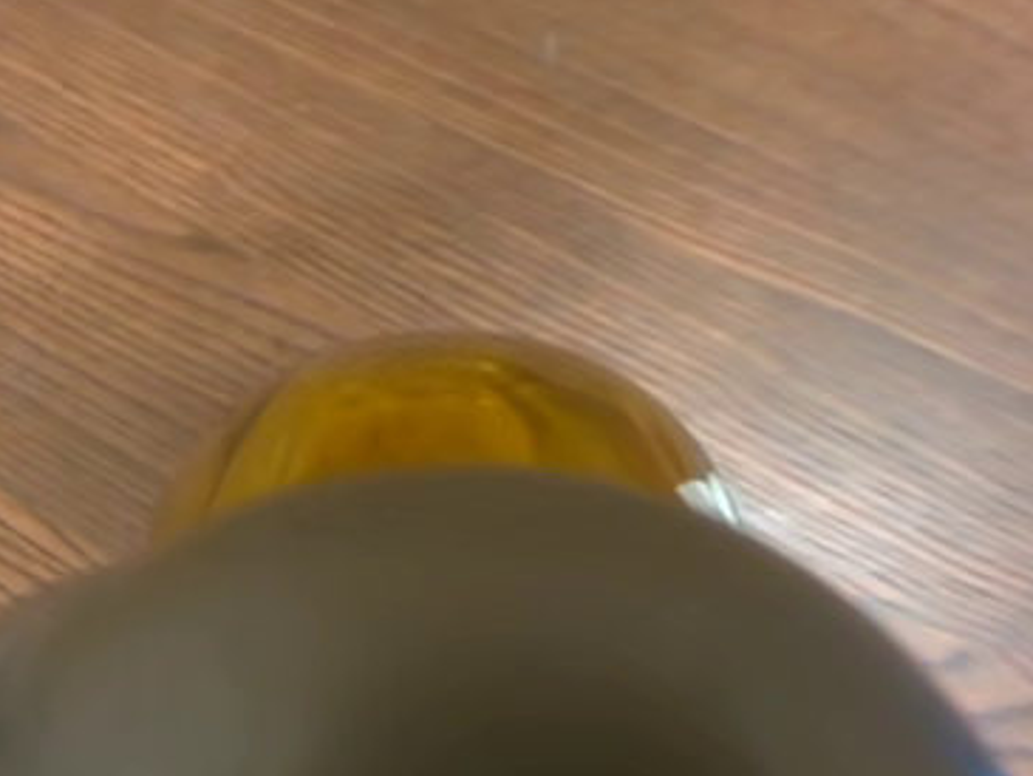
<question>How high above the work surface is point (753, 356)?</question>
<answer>0.0 cm</answer>
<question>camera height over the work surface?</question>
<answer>33.1 cm</answer>
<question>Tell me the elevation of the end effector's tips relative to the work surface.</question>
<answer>23.2 cm</answer>
